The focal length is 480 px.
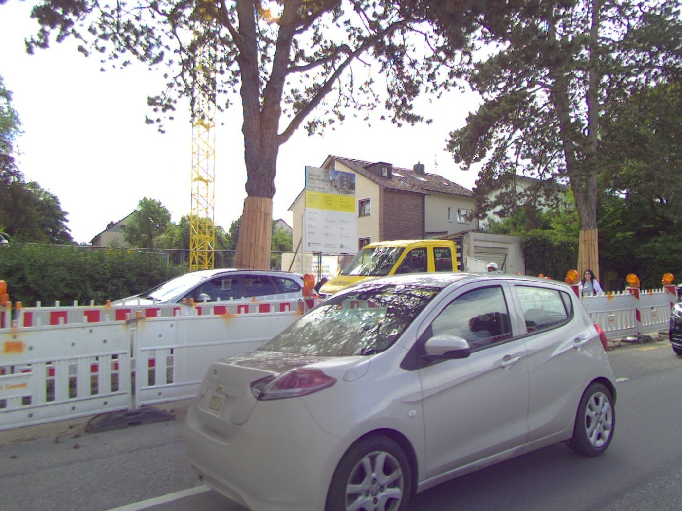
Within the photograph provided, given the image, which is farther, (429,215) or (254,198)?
(429,215)

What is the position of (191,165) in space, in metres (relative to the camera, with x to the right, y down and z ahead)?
(-13.81, -7.97, 43.20)

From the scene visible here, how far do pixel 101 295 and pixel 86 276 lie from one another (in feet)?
1.69

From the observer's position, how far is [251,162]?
1194 cm

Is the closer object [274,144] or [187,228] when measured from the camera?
[274,144]

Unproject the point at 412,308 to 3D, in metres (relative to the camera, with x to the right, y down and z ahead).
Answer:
(0.65, 0.47, 4.49)

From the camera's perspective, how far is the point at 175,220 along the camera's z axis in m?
58.7

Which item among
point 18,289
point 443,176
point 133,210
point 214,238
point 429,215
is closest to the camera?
point 18,289

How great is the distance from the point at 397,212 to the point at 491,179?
11.2 meters

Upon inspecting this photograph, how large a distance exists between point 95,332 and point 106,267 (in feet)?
19.1

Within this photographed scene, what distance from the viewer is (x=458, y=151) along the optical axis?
2329 centimetres

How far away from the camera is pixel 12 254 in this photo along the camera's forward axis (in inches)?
337

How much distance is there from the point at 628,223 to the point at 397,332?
30.4 metres

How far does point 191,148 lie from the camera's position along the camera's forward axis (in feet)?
141

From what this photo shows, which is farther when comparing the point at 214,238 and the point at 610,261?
the point at 214,238

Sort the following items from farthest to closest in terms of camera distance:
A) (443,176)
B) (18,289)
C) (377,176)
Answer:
(443,176) > (377,176) > (18,289)

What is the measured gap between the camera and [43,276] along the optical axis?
849 centimetres

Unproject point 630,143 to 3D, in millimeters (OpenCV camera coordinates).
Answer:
(14754, -5525, 25759)

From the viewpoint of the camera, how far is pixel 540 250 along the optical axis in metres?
26.4

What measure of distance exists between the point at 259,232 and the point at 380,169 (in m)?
27.0

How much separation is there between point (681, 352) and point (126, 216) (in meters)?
69.1

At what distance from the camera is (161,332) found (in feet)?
17.0

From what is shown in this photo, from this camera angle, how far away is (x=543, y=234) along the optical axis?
2606 centimetres
